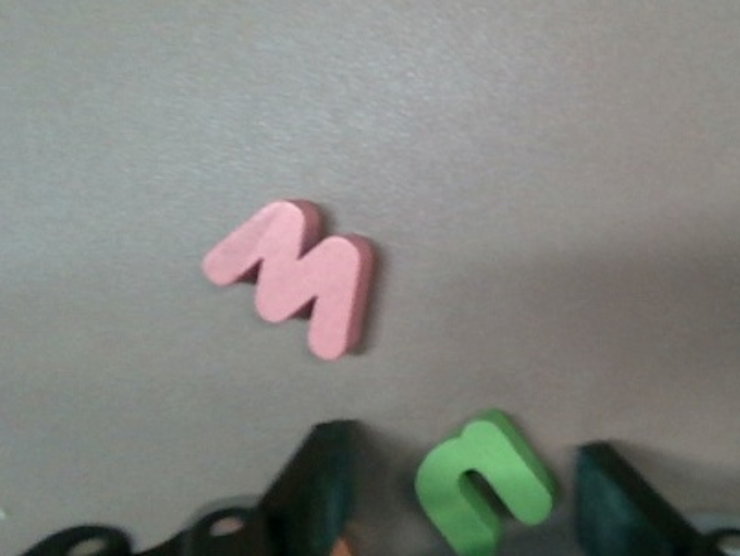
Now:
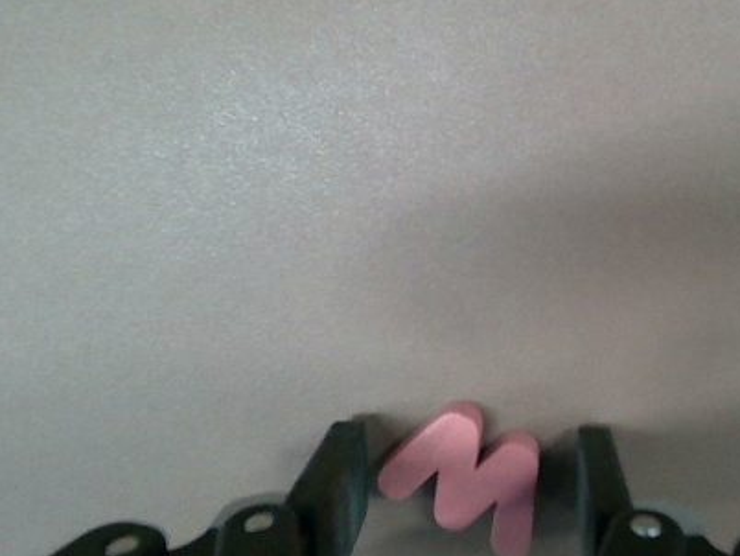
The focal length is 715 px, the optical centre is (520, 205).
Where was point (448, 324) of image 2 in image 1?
[296, 121]
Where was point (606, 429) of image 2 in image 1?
on the gripper
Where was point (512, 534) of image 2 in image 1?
[329, 332]
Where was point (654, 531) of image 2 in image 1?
on the gripper
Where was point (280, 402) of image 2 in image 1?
[130, 189]
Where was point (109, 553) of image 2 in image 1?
on the gripper
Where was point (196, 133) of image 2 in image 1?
out of view
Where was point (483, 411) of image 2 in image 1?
[321, 212]
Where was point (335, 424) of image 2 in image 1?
on the gripper
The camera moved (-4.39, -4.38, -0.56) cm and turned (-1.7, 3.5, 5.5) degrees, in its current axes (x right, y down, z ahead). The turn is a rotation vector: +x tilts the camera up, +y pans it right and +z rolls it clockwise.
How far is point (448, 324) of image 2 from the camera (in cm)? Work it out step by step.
In image 1: (296, 121)
Lens distortion: small
Corrected for the turn = (296, 121) rotated by (1.7, -3.5, -5.5) degrees = (238, 122)
Disparity in x = 238 - 448 = -210 px
Pixels from centre = 238 - 520 = -282 px
Depth = (focal length * move right - pixels from centre * move ahead) / disparity = (715 * (-4.39) - (-282) * (-0.56)) / (-210) = (-3138.85 - 157.92) / (-210) = -3296.77 / (-210) = 15.7 cm
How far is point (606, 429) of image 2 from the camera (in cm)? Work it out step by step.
In image 1: it moves with the camera, so can't triangulate
Depth by eye ≈ 15.1 cm
